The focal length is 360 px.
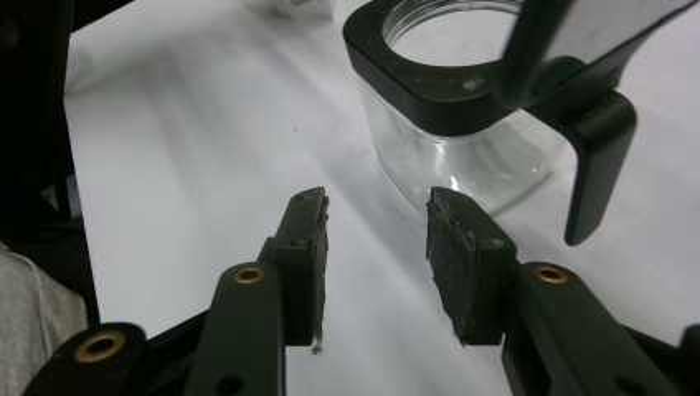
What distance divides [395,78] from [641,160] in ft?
0.438

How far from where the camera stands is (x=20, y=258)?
242 mm

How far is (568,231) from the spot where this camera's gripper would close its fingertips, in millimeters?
67

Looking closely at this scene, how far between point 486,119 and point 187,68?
0.927 feet

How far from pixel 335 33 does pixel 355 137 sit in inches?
4.61

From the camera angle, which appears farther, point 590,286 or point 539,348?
point 590,286

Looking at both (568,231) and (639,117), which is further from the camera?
(639,117)

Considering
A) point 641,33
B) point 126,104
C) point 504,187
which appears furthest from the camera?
point 126,104

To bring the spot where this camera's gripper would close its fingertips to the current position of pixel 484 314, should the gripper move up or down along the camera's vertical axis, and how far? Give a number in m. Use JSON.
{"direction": "down", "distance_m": 0.018}

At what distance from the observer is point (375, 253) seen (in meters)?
0.169

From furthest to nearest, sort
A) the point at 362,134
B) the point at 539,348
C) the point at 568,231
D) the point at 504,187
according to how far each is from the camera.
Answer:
the point at 362,134
the point at 504,187
the point at 568,231
the point at 539,348

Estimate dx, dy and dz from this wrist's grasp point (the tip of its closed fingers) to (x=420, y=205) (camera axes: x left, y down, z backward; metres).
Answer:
(-0.026, -0.003, -0.064)

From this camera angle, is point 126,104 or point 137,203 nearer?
point 137,203

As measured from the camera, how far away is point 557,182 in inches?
6.60

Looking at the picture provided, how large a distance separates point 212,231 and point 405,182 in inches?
4.29

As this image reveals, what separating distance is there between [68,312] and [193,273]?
0.356 ft

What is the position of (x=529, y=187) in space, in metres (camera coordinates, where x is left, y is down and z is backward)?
(-0.085, -0.005, -0.170)

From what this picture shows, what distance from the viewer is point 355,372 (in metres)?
0.141

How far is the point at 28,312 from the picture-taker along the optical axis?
0.210 m

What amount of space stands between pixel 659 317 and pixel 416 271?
8.8 centimetres

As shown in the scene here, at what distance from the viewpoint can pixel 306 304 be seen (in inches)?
2.80

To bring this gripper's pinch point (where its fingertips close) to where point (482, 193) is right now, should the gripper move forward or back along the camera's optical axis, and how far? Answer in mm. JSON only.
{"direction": "forward", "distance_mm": 60}

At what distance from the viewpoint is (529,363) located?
0.064m

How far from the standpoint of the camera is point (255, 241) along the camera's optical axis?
0.617 ft

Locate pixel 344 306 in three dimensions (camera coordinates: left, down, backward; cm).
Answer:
(0.2, 4.8, -15.8)

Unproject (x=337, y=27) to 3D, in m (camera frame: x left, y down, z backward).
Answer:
(0.009, -0.137, -0.288)

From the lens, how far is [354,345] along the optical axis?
0.483 feet
